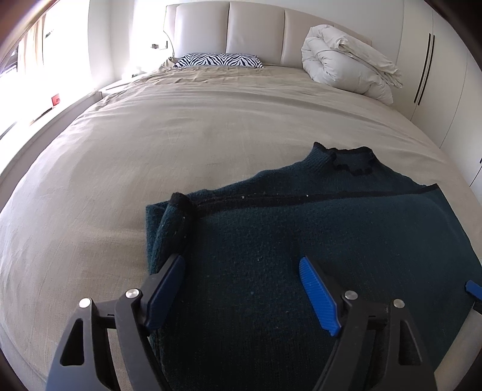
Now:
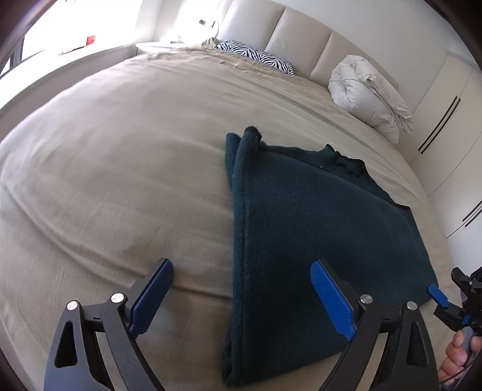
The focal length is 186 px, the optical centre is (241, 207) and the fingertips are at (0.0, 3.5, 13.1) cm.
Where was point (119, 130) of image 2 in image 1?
[45, 238]
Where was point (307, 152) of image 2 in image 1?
[286, 171]
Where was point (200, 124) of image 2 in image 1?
[123, 192]
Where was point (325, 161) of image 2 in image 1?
[317, 173]
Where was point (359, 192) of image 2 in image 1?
[372, 206]
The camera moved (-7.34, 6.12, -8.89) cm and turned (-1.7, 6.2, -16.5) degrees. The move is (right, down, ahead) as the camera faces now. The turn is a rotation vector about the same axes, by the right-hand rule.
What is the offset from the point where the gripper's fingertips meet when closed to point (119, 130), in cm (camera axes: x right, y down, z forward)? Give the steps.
Match in image 1: (45, 238)
Lens distortion: too large to triangulate
Depth by eye ≈ 17.4 cm
Right of the camera ≈ -14.8 cm
Down from the camera ≈ -9.4 cm
Offset = (right, down, depth) - fingertips = (-14.8, -9.4, 17.4) - (0.0, 3.5, 13.1) = (-14.8, -12.9, 4.3) cm
Between the fingers? no
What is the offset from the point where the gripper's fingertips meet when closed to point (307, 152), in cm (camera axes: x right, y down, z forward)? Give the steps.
Match in image 1: (286, 171)
Lens distortion: too large to triangulate
Depth by eye ≈ 27.5 cm
Right of the camera ≈ 10.5 cm
Down from the camera ≈ -8.8 cm
Offset = (right, down, depth) - fingertips = (10.5, -8.8, 27.5) - (0.0, 3.5, 13.1) = (10.5, -12.3, 14.4) cm
Between the fingers? no
